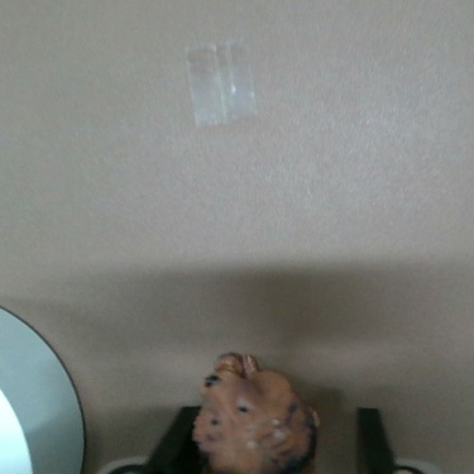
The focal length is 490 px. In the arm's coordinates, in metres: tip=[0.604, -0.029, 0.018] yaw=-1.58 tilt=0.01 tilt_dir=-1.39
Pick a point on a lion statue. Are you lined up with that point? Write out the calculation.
Lion statue: pixel (257, 415)
Going straight down, the gripper lands at: (279, 434)
Error right in the image ≈ -0.003 m
Error up in the image ≈ 0.024 m
Image right, in the arm's axes = (cos(yaw), sin(yaw)) = (cos(-1.58), sin(-1.58)) = (-0.009, -1.000)
Image up, in the arm's axes = (-sin(yaw), cos(yaw)) = (1.000, -0.009)
Move = error right * image right + error up * image up = -0.003 * (-0.009, -1.000) + 0.024 * (1.000, -0.009) = (0.024, 0.003) m
New position = tip + move = (0.604, -0.029) + (0.024, 0.003) = (0.628, -0.026) m
Distance to move = sqrt(0.024^2 + 0.003^2) = 0.024 m
Lined up (within 0.02 m)? 0.024 >= 0.02, so no
